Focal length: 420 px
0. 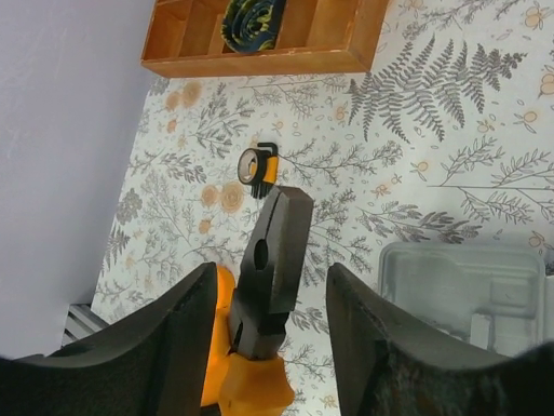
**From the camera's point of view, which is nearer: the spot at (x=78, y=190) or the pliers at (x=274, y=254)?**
pliers at (x=274, y=254)

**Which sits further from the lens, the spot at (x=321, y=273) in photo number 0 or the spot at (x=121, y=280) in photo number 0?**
spot at (x=121, y=280) in photo number 0

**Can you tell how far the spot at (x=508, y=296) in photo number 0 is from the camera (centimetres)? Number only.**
30.8

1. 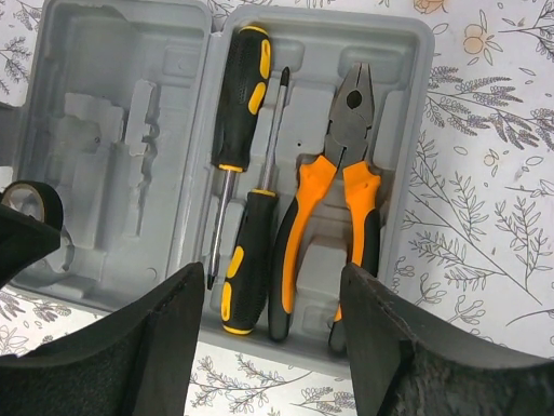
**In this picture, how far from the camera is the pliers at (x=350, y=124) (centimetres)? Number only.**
23.7

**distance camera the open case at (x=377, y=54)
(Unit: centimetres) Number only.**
25.4

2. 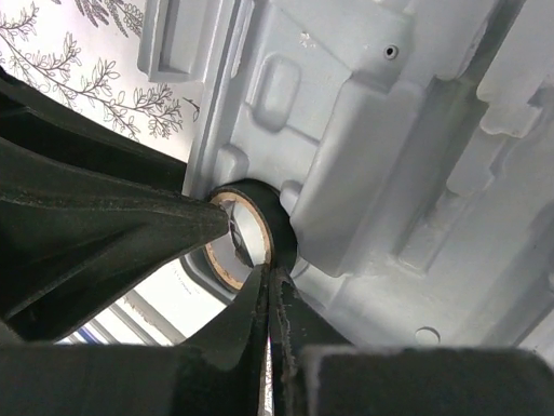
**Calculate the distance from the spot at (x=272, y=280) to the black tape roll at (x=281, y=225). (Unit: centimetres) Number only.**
2.5

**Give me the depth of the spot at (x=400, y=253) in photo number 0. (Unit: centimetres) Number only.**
36.6

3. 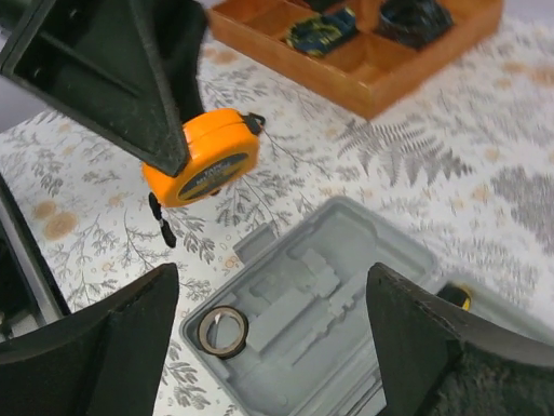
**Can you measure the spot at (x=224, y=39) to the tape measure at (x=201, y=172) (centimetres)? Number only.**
54.5

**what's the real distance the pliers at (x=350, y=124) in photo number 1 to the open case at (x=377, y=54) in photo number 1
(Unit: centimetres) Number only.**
5.2

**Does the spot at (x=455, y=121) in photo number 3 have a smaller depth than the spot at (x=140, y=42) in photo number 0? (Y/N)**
Y

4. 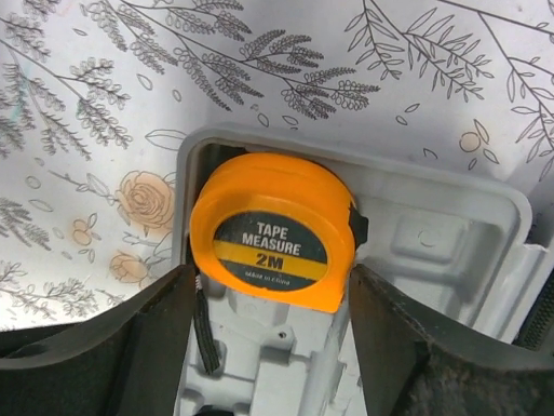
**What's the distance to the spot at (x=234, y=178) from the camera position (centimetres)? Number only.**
13.7

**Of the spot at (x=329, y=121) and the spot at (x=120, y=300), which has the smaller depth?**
spot at (x=329, y=121)

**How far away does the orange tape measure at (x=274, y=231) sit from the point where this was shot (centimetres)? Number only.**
13.9

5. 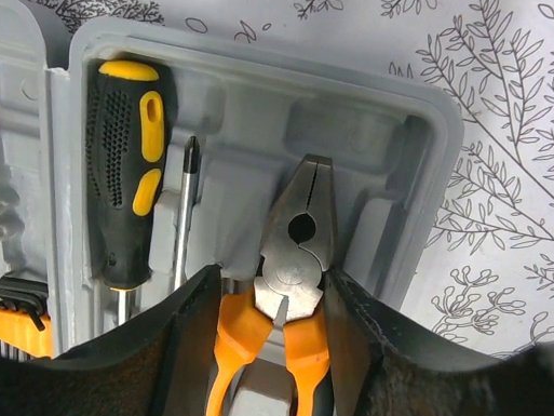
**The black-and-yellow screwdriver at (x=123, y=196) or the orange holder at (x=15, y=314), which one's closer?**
black-and-yellow screwdriver

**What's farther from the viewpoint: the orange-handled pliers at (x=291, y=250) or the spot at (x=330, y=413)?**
spot at (x=330, y=413)

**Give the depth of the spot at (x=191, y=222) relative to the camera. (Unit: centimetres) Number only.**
15.0

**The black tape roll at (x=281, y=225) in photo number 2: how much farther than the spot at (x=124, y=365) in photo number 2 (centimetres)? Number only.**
11.2

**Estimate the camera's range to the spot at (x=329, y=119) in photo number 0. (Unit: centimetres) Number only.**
44.1

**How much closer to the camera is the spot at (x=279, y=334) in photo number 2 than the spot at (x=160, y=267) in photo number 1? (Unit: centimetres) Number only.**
18.9

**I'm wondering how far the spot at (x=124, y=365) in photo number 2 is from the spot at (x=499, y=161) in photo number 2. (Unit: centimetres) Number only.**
10.8

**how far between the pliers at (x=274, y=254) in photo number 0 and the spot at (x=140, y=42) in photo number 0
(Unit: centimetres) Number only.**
67.5

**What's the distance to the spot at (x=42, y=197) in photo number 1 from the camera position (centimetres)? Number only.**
24.4

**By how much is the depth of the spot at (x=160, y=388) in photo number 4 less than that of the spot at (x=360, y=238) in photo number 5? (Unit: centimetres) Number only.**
4.2

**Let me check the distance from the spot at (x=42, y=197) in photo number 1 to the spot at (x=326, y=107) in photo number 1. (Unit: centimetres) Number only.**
17.3

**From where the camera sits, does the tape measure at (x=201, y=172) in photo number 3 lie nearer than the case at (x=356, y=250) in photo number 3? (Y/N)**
Y

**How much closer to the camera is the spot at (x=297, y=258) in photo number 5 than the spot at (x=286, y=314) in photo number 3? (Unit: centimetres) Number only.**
20.5

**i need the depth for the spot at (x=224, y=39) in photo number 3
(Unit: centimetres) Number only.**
67.3

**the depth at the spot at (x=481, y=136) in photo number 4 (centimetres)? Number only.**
15.1

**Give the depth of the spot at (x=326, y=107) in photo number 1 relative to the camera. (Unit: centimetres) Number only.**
24.5

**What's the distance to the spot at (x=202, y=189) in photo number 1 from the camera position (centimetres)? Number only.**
25.2

